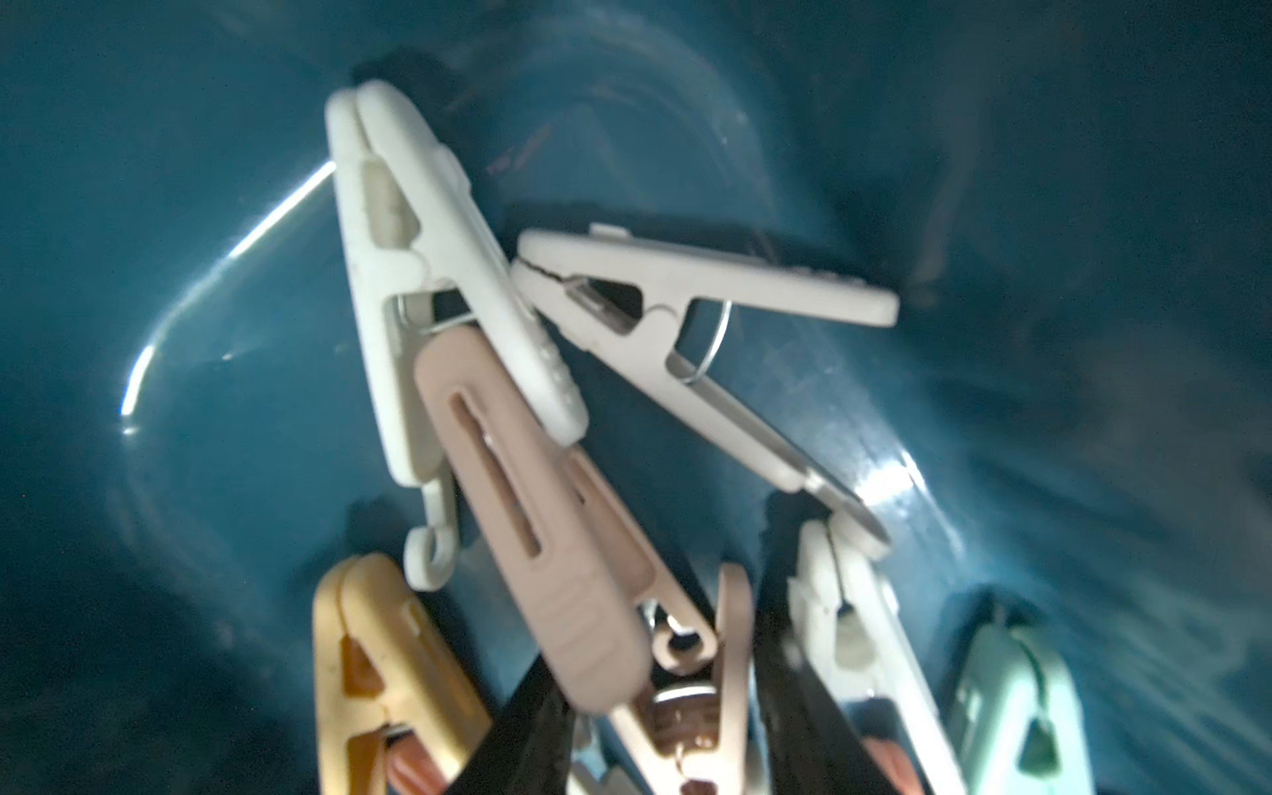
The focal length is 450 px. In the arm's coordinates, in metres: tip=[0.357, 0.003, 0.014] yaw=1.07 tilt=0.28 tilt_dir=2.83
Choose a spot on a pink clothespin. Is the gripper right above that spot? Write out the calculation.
Pink clothespin: at (688, 729)
Where the gripper would land: (659, 642)
Error right in the picture ≈ 0.006 m
Error up in the picture ≈ -0.011 m
Picture right, in the arm's axes = (cos(yaw), sin(yaw)) = (cos(1.07), sin(1.07)) = (0.480, 0.877)
Picture up, in the arm's axes = (-sin(yaw), cos(yaw)) = (-0.877, 0.480)
Move = error right × picture right + error up × picture up = 0.006 × (0.480, 0.877) + (-0.011) × (-0.877, 0.480) = (0.013, 0.000) m
New position = tip + move = (0.357, 0.003) + (0.013, 0.000) = (0.370, 0.003) m
Distance to move = √(0.013² + 0.000²) = 0.013 m
Lined up (within 0.02 m)? 0.013 < 0.02, so yes
